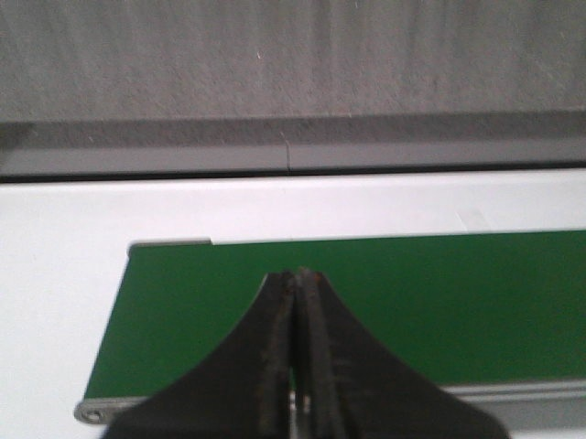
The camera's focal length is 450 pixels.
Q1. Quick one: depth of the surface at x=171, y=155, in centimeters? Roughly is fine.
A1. about 60 centimeters

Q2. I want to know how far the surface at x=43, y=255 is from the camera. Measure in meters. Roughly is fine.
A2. about 0.52 meters

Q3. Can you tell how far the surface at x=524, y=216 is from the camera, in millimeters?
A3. about 561 millimeters

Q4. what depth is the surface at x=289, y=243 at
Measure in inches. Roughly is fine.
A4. about 17 inches

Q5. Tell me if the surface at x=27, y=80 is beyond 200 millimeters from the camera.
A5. yes

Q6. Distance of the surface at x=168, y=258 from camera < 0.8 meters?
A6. yes

